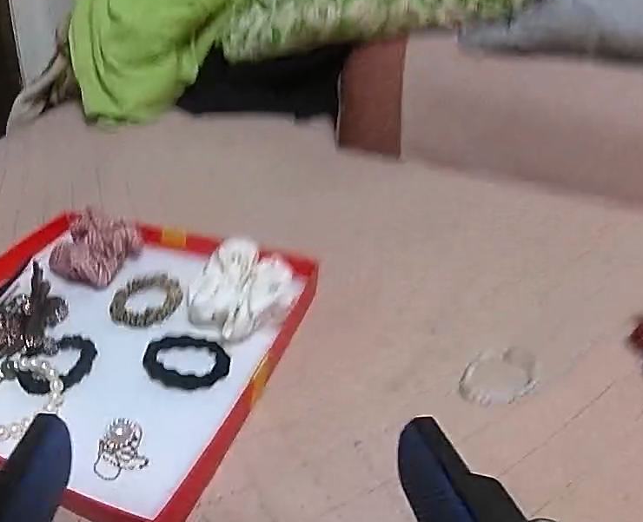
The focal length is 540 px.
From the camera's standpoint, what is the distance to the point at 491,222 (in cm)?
58.5

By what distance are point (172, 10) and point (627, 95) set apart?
0.688 meters

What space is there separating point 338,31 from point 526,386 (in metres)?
0.573

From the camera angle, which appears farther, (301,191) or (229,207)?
(301,191)

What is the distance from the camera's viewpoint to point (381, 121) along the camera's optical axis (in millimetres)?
753

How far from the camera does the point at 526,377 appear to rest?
1.241ft

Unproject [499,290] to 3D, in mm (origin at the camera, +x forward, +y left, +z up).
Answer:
(471, -164, -26)

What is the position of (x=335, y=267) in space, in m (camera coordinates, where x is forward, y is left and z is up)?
(0.491, -0.013, -0.006)

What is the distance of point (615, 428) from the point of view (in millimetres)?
333

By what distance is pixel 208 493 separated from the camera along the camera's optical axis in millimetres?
277

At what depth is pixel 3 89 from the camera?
3.642 ft

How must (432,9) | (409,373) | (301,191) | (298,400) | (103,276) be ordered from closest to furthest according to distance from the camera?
(298,400), (409,373), (103,276), (301,191), (432,9)

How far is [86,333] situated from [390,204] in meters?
0.370

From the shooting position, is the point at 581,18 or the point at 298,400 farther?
the point at 581,18

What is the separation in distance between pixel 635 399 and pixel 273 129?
0.607 meters

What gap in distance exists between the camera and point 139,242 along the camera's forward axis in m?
0.460

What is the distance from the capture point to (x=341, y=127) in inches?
31.78

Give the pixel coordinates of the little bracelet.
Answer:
(498, 374)
